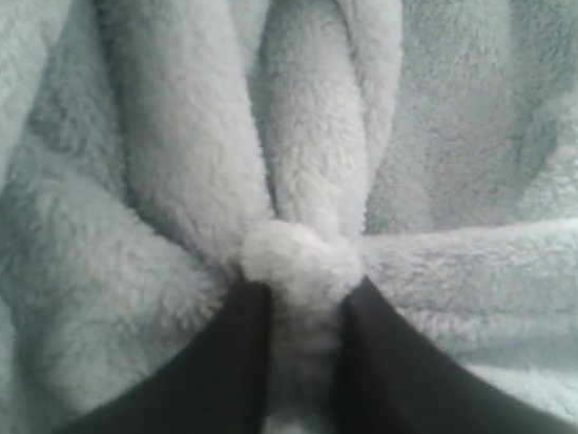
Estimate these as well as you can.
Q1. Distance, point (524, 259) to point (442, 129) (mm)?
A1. They're about 43 millimeters apart.

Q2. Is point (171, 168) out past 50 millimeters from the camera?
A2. yes

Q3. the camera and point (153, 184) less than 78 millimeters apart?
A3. no

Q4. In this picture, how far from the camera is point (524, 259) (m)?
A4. Roughly 0.123 meters from the viewpoint.

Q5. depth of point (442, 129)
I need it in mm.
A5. Approximately 145 millimeters.

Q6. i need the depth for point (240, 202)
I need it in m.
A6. The camera is 0.115 meters from point (240, 202).

